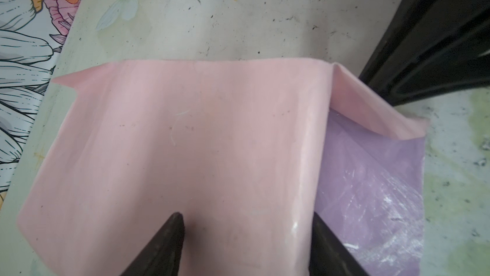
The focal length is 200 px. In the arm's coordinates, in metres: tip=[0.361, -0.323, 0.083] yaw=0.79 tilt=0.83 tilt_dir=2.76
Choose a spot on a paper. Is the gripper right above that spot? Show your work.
Paper: pixel (198, 141)
Going straight down, the gripper lands at: (243, 226)
Gap right in the image ≈ -0.021 m
Gap up in the image ≈ 0.038 m
Image right, in the arm's axes = (cos(yaw), sin(yaw)) = (cos(0.79), sin(0.79)) = (0.704, 0.710)
Image up, in the arm's axes = (-sin(yaw), cos(yaw)) = (-0.710, 0.704)
Move = gap right × image right + gap up × image up = -0.021 × (0.704, 0.710) + 0.038 × (-0.710, 0.704) = (-0.042, 0.012) m
Goal = tip + move = (0.361, -0.323) + (-0.042, 0.012) = (0.319, -0.311) m
Length of the move = √((-0.042)² + 0.012²) = 0.044 m
Lined up (within 0.02 m)? 0.044 ≥ 0.02, so no
